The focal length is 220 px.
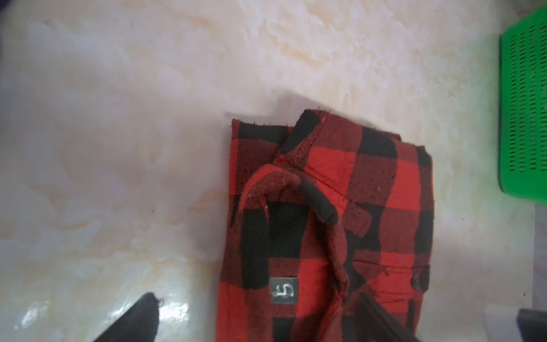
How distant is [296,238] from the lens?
0.537 ft

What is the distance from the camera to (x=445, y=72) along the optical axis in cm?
36.1

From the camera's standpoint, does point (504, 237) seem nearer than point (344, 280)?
No

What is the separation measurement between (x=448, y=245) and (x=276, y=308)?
309 mm

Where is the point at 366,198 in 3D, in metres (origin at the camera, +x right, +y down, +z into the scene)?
(0.079, 0.023, 0.194)

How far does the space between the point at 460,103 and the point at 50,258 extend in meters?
0.52

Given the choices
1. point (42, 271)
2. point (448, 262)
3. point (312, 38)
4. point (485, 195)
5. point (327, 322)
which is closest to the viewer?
point (42, 271)

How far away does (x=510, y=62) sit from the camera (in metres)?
0.45

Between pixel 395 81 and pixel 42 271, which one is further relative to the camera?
pixel 395 81

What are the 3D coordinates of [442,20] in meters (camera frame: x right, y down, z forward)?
(0.257, -0.215, 0.369)

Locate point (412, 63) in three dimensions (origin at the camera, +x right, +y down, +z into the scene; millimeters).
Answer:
(185, -134, 319)

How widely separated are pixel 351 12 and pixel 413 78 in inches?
4.91

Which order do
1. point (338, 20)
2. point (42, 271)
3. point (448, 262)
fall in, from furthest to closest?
1. point (448, 262)
2. point (338, 20)
3. point (42, 271)

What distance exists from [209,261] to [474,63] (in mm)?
521

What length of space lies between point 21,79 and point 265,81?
6.39 inches

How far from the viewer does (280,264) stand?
6.20 inches

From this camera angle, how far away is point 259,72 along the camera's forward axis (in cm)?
19.8

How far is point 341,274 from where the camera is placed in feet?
0.56

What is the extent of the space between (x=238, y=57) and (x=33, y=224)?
0.18 metres

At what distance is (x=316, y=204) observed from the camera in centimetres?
15.9

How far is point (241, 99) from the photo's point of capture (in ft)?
0.61

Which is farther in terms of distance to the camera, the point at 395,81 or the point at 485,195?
the point at 485,195

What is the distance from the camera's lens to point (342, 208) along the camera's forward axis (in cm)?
18.4
